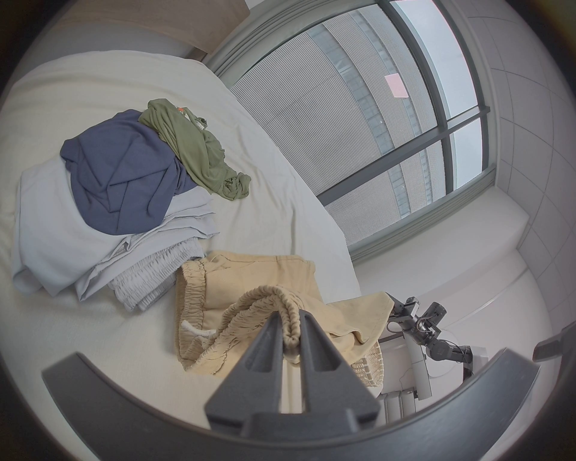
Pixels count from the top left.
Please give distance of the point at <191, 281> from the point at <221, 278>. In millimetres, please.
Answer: 46
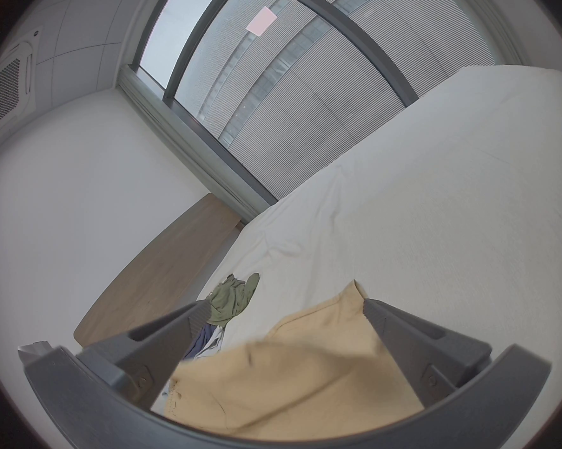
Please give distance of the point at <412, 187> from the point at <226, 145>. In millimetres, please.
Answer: 1609
